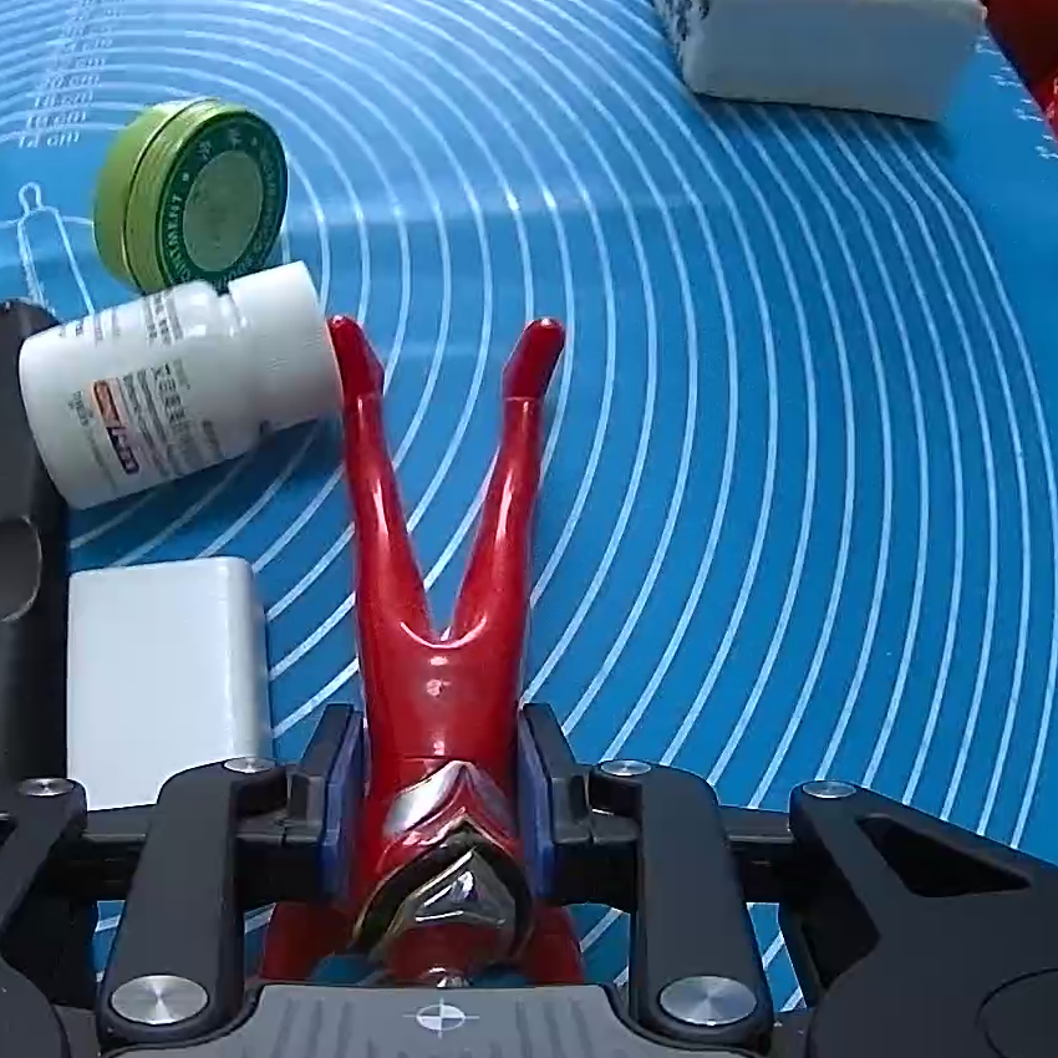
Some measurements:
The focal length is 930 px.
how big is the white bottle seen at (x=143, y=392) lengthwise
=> 0.060m
